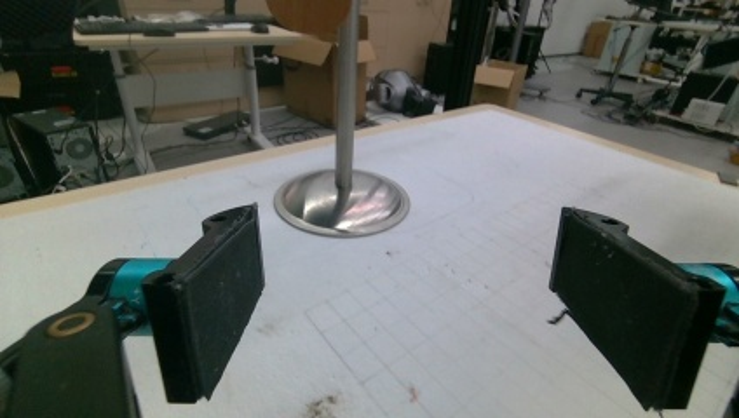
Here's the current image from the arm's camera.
Input: Give me the depth of point x=358, y=190. Tell me briefly.
Output: Somewhere near 42.7 cm.
Input: I need to know: is point x=149, y=199 nearer the camera than point x=370, y=255 is?
Output: Nope
Input: Report the point-to-point distance between point x=358, y=190 and point x=569, y=114. Answer in a sentence.
Output: The distance is about 334.5 cm.
